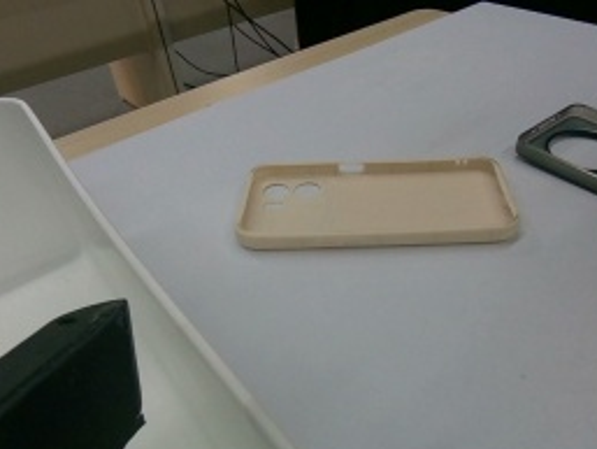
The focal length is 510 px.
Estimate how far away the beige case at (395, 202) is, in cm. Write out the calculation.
Physical size ≈ 17.0 cm
Endpoints: (241, 208), (508, 199)
Size in the image = √((508 − 241)² + (208 − 199)²) = 267 px
Depth = focal length × physical size ÷ size in the image = 510 × 17.0 ÷ 267 = 32.5 cm
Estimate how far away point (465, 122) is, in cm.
40.6
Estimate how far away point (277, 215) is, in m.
0.322
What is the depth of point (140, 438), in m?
0.213
